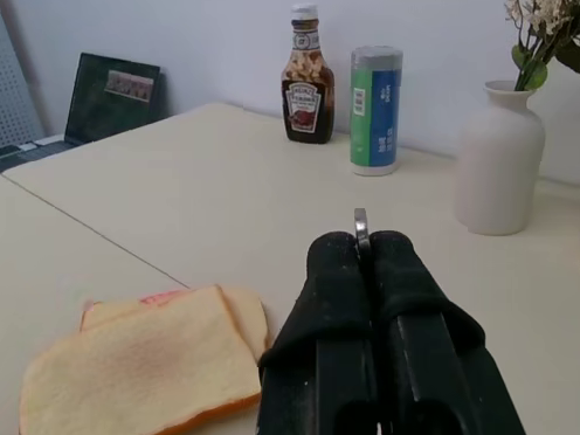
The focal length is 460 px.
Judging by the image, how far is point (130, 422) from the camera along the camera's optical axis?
0.261 meters

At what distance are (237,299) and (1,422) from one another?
0.164m

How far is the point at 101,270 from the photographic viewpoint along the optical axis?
16.70 inches

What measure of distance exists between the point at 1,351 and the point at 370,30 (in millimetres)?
540

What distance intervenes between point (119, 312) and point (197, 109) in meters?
0.574

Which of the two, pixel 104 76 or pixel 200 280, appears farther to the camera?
pixel 104 76

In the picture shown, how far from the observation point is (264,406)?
6.0 cm

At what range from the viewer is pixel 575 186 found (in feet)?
1.677

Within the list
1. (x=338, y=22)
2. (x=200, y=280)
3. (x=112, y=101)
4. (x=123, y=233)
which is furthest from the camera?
(x=112, y=101)

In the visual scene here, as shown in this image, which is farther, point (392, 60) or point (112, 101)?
point (112, 101)

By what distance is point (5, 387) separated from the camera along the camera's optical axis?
31.5 centimetres

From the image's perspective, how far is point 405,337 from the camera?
0.206 feet

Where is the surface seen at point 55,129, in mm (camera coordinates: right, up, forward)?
(-711, 268, 1435)

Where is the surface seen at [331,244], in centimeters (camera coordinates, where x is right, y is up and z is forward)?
(0.8, -0.5, 8.9)

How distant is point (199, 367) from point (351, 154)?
1.176ft

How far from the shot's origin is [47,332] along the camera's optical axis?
0.359 meters

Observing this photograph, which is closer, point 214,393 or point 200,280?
point 214,393

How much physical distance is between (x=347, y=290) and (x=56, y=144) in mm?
1249

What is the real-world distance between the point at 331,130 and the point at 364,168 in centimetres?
12.8

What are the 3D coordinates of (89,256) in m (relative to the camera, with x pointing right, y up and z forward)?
(-0.189, -0.037, 0.445)

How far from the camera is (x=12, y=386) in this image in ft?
1.034

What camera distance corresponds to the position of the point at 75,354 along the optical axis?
0.990ft

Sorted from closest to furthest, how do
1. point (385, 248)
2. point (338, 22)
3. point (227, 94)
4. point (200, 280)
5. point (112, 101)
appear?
point (385, 248) → point (200, 280) → point (338, 22) → point (227, 94) → point (112, 101)
